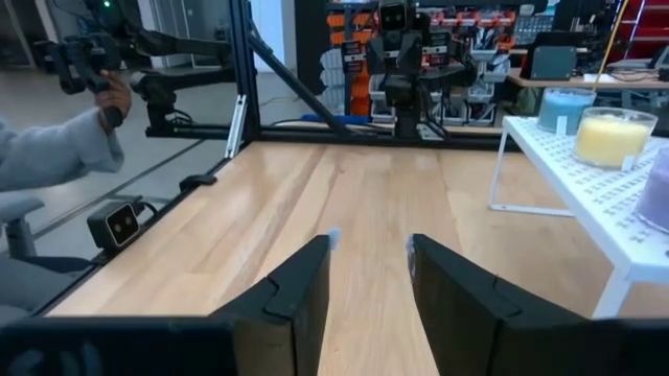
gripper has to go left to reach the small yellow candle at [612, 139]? no
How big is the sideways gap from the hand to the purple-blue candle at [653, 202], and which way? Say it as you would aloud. eighteen centimetres right
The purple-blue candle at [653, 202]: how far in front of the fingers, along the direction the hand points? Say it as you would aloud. nine centimetres
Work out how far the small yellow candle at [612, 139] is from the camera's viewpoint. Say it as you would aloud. twenty-eight centimetres
